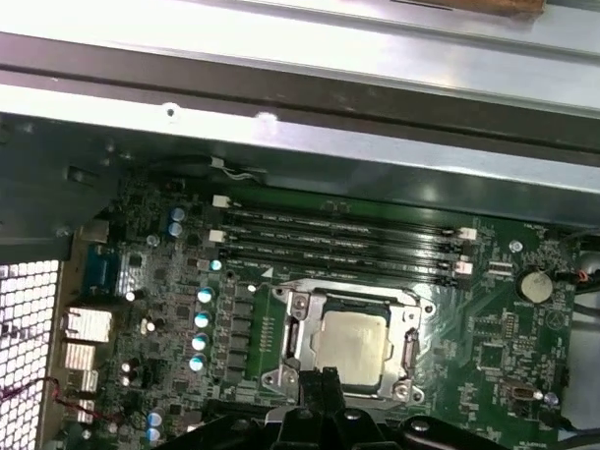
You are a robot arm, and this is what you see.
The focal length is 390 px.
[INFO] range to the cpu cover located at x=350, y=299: 24 centimeters
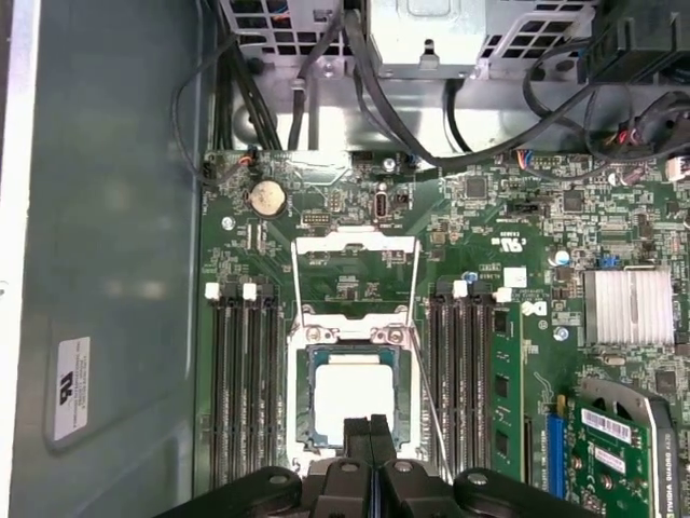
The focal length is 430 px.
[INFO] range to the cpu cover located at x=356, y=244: 25 centimeters
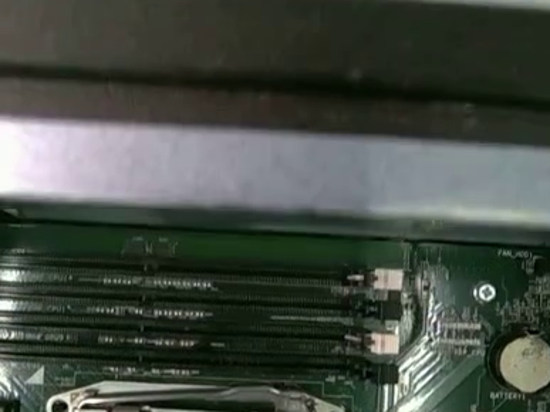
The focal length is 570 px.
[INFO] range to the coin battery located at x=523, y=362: 20 centimeters
